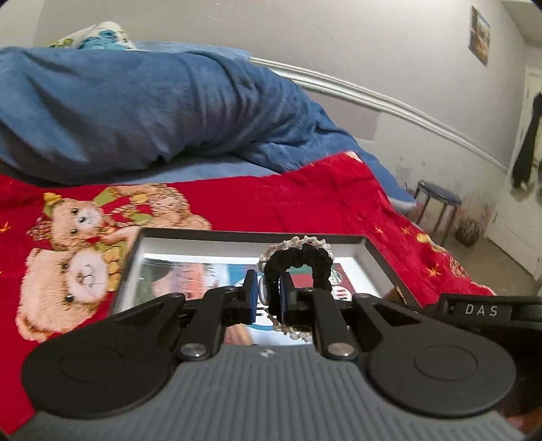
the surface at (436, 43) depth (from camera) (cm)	103.0
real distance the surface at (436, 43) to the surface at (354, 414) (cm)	181.5
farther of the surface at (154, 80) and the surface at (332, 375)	surface at (154, 80)
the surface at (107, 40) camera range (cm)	52.6
